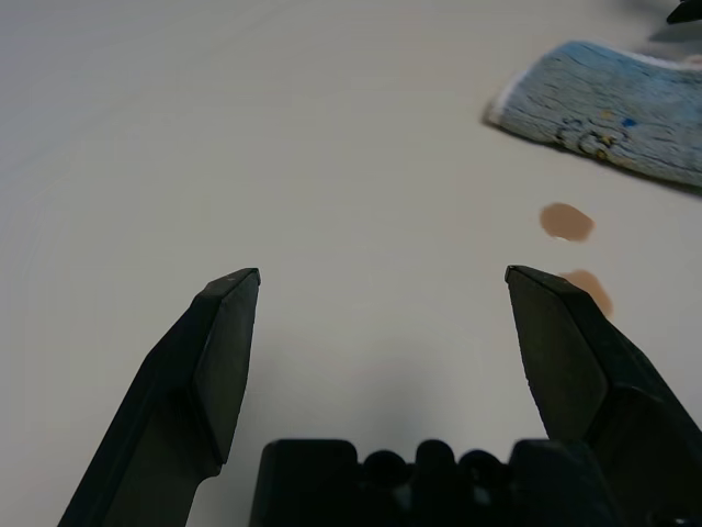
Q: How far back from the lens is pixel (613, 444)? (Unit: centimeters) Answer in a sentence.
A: Looking through the camera, pixel (613, 444) is about 7.6 cm away.
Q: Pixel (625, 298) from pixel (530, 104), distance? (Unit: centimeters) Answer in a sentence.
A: The estimated distance from pixel (530, 104) to pixel (625, 298) is 16.8 cm.
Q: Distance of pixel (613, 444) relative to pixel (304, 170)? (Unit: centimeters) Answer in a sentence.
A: Between pixel (304, 170) and pixel (613, 444), the distance is 24.4 cm.
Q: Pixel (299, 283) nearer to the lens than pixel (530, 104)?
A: Yes
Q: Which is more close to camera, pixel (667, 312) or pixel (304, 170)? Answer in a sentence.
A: Pixel (667, 312) and pixel (304, 170) differ in depth, and the closer of them is pixel (667, 312).
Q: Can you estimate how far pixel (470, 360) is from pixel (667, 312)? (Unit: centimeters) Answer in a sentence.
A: In the real scene, pixel (667, 312) and pixel (470, 360) are separated by 11.4 cm, point to point.
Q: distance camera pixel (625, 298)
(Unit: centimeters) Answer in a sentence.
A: Pixel (625, 298) has a depth from the camera of 23.1 cm.
